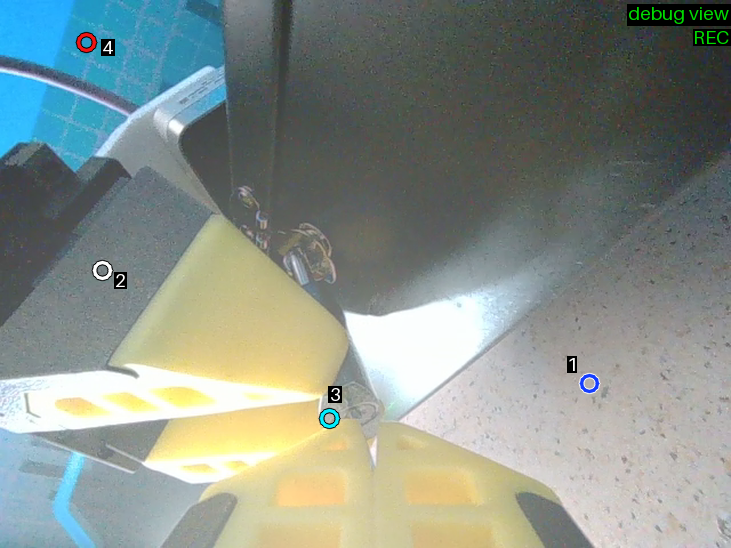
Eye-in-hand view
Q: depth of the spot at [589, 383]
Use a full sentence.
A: In camera coordinates, the spot at [589, 383] has a depth of 20.9 centimetres.
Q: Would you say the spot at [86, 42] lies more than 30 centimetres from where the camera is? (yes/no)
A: Yes.
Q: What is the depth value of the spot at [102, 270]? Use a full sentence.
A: The estimated depth of the spot at [102, 270] from the camera is 9.0 centimetres.
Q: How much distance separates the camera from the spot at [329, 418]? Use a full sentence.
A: Looking through the camera, the spot at [329, 418] is about 9.6 centimetres away.
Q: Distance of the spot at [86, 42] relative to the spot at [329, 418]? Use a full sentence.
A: The straight-line distance between the spot at [329, 418] and the spot at [86, 42] is 61.4 centimetres.
